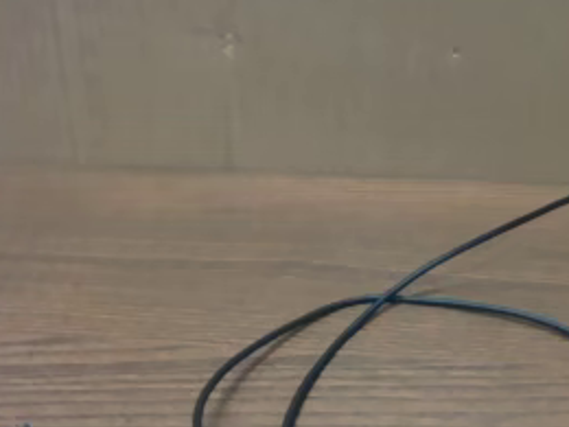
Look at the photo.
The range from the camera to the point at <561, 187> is 0.599 meters.
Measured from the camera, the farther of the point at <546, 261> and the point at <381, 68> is the point at <381, 68>.
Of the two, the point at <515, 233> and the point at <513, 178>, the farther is the point at <513, 178>.
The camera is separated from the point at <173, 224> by 0.573 meters.
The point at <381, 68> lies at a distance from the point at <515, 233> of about 0.180 meters.
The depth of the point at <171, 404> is 0.385 meters.
